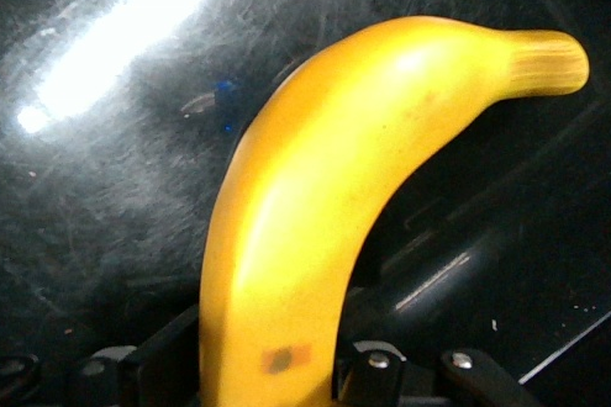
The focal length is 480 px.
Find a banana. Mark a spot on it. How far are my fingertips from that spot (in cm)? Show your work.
Where the fingertips would meet: at (256, 320), depth ≈ 16.4 cm
Banana: at (374, 104), depth ≈ 10.9 cm
Forward = object depth − fingertip depth = 10.9 − 16.4 = -5.5 cm
Right of the fingertips ≈ 3.0 cm
Down from the fingertips ≈ -7.0 cm
Distance = √(forward² + right² + down²) = √((-5.5)² + 3.0² + (-7.0)²) = 9.4 cm
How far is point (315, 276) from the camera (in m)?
0.108
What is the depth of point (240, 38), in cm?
13.9
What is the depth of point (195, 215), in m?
0.147
